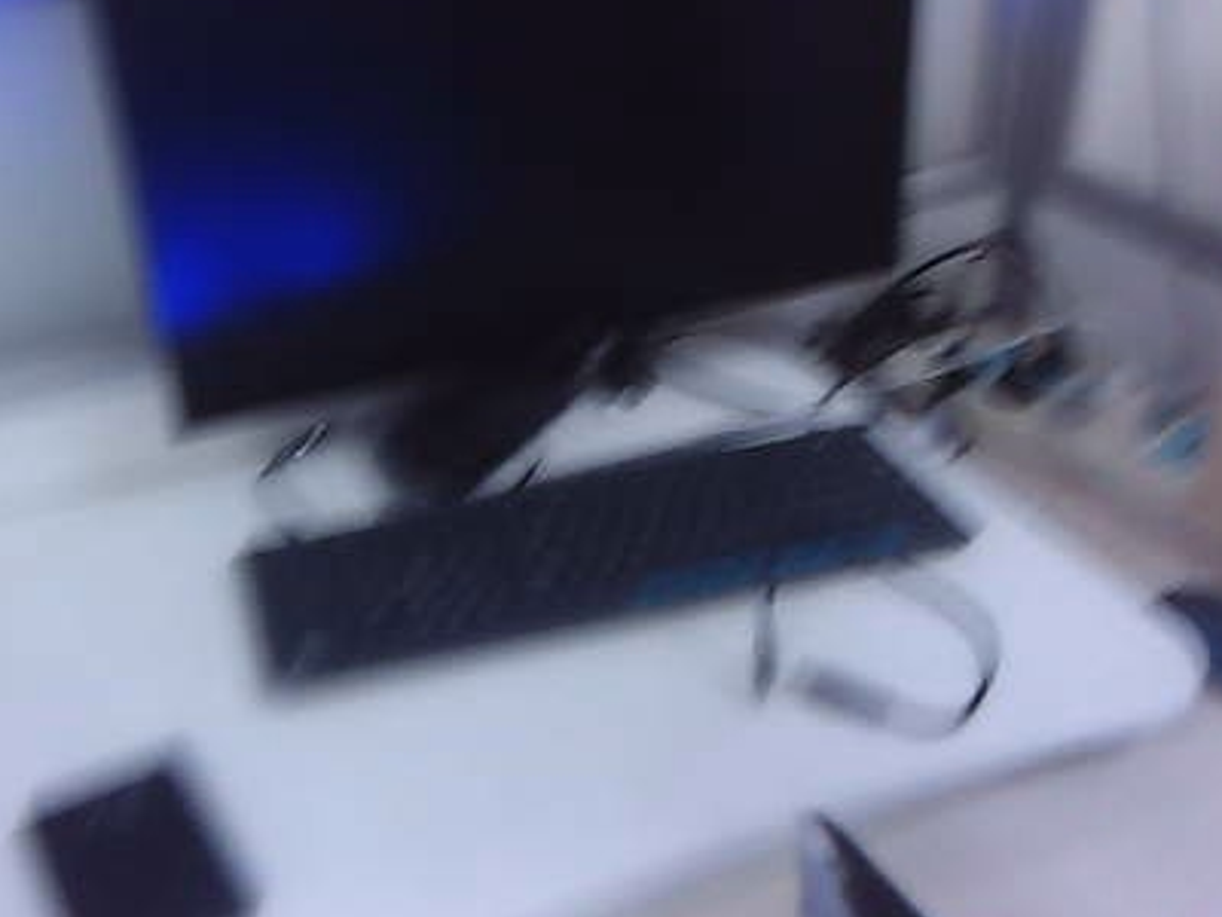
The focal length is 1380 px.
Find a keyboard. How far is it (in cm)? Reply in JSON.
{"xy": [676, 527], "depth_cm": 86.4}
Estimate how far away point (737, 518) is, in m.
0.872
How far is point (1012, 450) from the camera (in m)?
1.024
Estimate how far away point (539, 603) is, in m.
0.804
